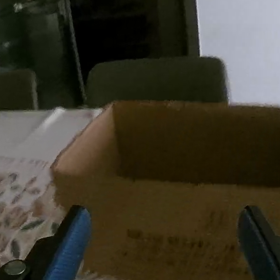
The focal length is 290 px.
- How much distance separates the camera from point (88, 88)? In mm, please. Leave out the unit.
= 771
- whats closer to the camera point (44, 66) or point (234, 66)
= point (234, 66)
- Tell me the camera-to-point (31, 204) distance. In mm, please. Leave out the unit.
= 447
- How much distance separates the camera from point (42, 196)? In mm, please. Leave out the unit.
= 463
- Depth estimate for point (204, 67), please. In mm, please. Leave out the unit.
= 689
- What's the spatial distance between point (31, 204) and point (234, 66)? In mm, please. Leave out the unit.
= 1184
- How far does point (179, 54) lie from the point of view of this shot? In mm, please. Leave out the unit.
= 1518
